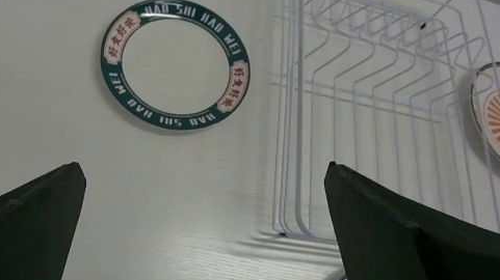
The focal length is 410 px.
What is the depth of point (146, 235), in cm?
41.4
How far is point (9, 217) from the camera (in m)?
0.096
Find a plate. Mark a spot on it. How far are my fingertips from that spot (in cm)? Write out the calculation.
Where the fingertips would meet: pixel (202, 172), depth ≈ 14.9 cm
Plate: pixel (174, 61), depth ≈ 49.7 cm
Forward = object depth - fingertip depth = 49.7 - 14.9 = 34.8 cm
Right of the fingertips ≈ -5.1 cm
Down from the fingertips ≈ -9.2 cm
Distance = sqrt(forward^2 + right^2 + down^2) = sqrt(34.8^2 + (-5.1)^2 + (-9.2)^2) = 36.4 cm
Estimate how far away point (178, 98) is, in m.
0.480
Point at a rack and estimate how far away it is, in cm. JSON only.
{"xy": [385, 49], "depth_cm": 60.9}
